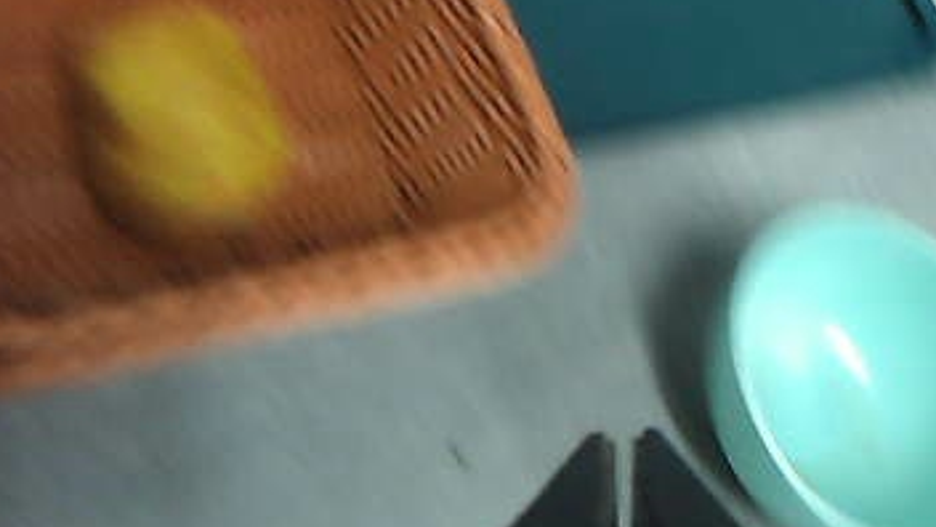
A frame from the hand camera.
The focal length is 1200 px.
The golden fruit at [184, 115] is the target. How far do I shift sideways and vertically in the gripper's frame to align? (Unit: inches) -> Left 4.8in, down 1.1in
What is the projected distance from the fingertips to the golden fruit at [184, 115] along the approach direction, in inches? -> 8.2in
